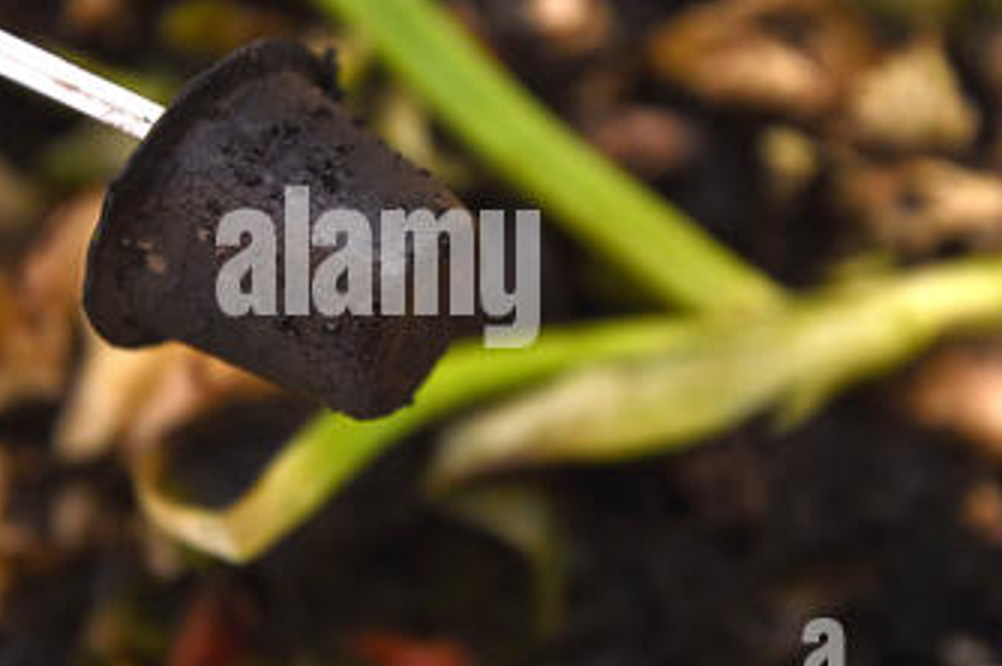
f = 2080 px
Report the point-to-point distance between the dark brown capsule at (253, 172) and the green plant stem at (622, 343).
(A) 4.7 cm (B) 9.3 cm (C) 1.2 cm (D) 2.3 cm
B
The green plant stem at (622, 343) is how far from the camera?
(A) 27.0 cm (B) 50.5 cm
A
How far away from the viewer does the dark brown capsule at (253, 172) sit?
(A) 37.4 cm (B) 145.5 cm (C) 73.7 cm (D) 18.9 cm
D
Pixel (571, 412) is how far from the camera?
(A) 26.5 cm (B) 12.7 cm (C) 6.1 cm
A
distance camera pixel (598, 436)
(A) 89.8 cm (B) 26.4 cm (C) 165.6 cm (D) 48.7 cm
B
